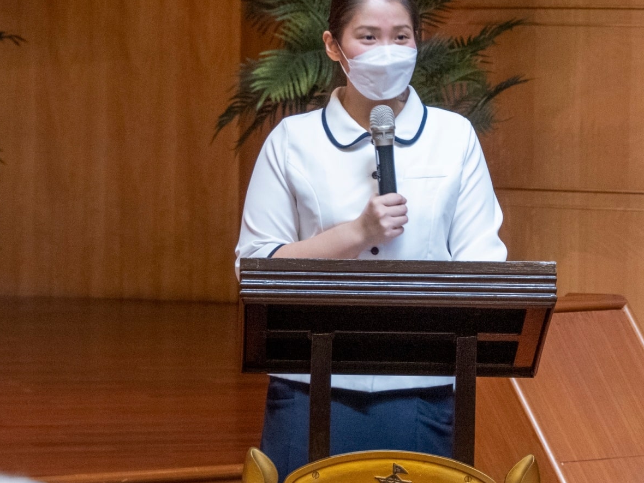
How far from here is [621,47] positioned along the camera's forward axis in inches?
420

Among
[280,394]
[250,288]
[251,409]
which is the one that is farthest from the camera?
[251,409]

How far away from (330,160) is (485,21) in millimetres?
6324

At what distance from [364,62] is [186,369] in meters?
6.68

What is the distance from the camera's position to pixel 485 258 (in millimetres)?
4741

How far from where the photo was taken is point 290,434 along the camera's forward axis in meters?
4.67

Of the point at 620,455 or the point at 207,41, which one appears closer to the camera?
the point at 620,455

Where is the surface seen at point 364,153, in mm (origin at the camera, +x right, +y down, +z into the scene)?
(73, -151, 4821)

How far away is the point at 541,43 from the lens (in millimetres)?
10908

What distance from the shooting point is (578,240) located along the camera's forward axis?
10902mm

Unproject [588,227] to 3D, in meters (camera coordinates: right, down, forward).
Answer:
(1.02, -0.05, 10.87)

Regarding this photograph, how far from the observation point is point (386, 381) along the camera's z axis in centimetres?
464

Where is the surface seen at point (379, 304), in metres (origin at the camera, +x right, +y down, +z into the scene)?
(0.08, 0.09, 3.96)

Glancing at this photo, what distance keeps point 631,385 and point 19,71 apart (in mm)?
8171

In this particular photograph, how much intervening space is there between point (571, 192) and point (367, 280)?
23.0 ft

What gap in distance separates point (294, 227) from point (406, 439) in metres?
0.44

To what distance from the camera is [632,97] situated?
10.7 meters

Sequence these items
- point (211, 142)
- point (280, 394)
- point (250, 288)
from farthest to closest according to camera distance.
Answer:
point (211, 142), point (280, 394), point (250, 288)

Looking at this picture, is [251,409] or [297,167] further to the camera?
[251,409]

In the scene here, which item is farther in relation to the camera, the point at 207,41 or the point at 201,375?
the point at 207,41

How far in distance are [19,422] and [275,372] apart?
4.76 m

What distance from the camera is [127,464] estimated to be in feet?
25.6

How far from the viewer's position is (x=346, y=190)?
477 cm
